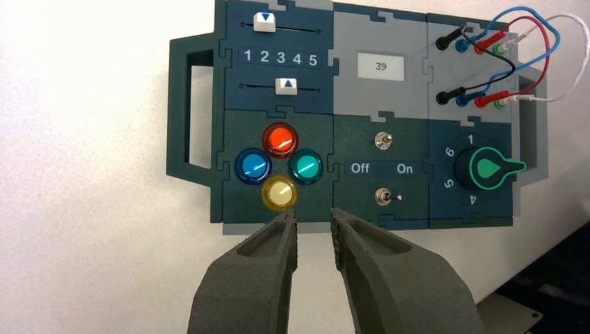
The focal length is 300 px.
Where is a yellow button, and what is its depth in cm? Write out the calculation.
Position in the image: (278, 195)
Endpoints: (261, 193), (298, 193)
Size in pixels = 298 - 261 = 37 px
Actual size ~ 3.2 cm
Distance from the camera = focal length * actual size / size in pixels = 300 * 3.2 / 37 = 25.9 cm
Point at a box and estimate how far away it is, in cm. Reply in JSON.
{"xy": [379, 42], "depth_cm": 29.6}
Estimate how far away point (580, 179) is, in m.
0.443
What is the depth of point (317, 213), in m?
0.279
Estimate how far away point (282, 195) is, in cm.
26.5
